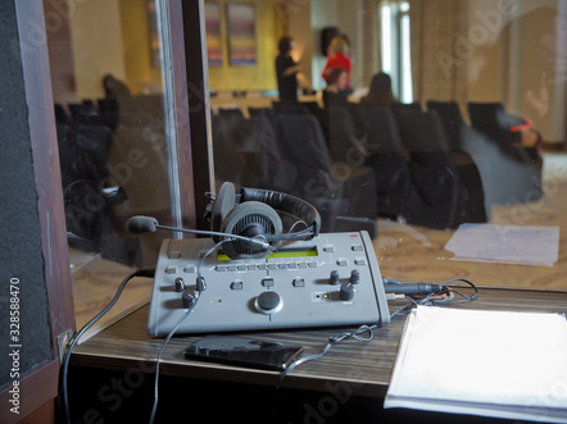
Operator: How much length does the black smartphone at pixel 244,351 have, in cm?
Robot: Estimated 13 centimeters.
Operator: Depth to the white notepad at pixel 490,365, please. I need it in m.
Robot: It's about 1.01 meters away.
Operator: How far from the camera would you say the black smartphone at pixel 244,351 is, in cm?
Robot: About 104 centimeters.
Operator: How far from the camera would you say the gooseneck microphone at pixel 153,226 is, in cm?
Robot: The gooseneck microphone at pixel 153,226 sits about 115 centimeters away.
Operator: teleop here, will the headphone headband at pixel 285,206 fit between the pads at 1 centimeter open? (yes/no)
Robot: no
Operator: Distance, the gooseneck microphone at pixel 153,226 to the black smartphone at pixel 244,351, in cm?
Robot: I'd say 22 centimeters.
